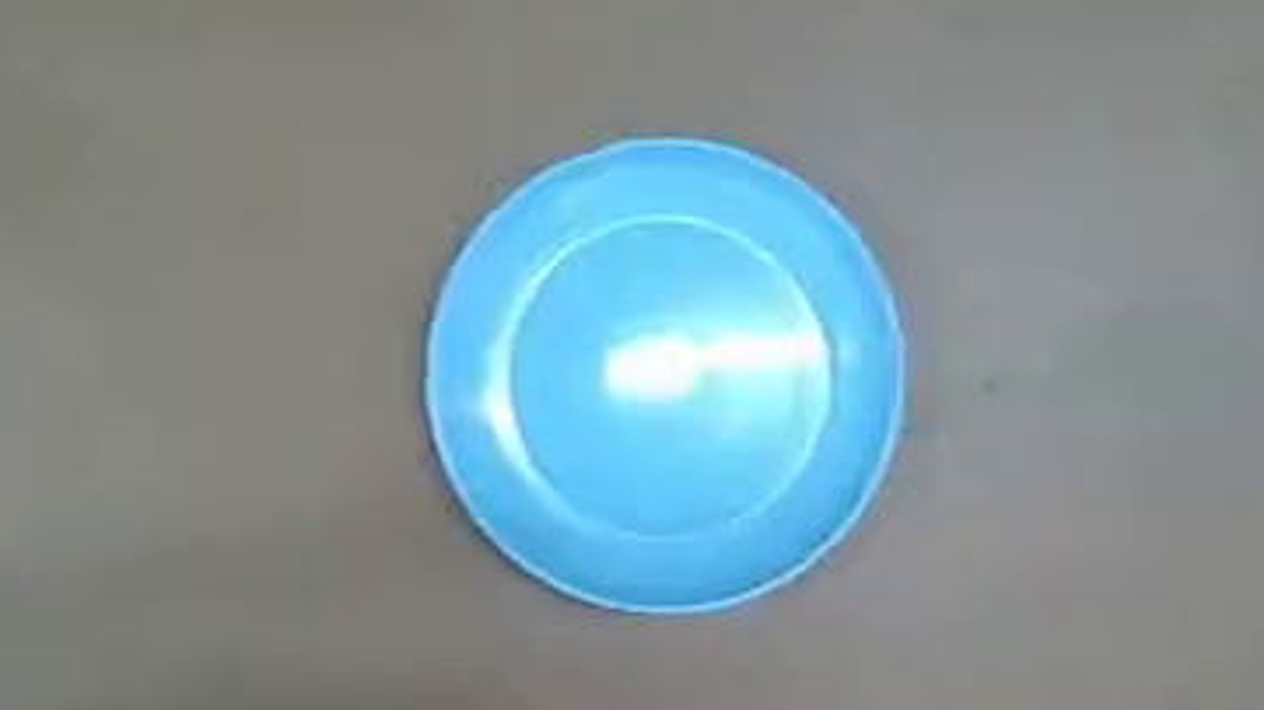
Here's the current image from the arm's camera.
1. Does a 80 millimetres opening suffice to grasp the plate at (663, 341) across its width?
no
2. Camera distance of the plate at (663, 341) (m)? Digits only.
0.580
